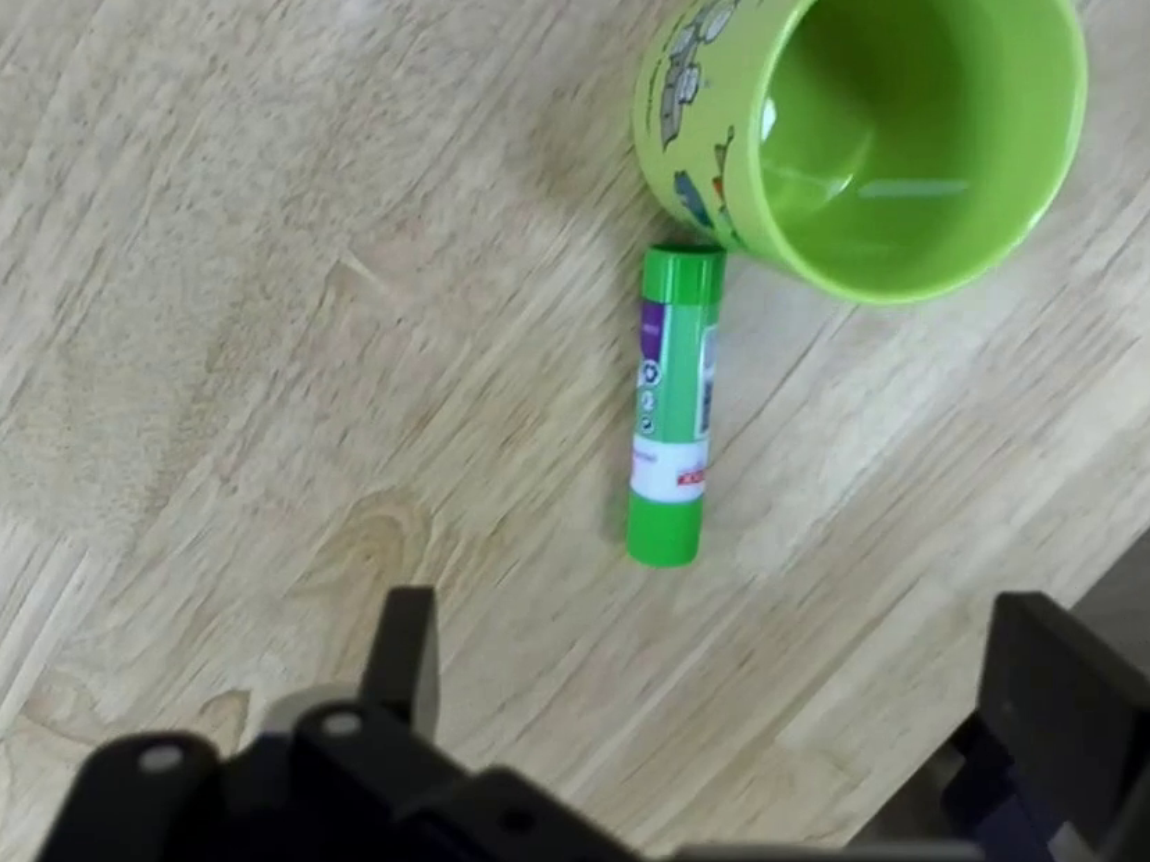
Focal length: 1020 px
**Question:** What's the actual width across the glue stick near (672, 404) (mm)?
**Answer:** Roughly 24 mm

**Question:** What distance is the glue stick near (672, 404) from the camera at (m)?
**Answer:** Roughly 0.329 m

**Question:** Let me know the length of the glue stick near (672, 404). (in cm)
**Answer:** Roughly 10.8 cm

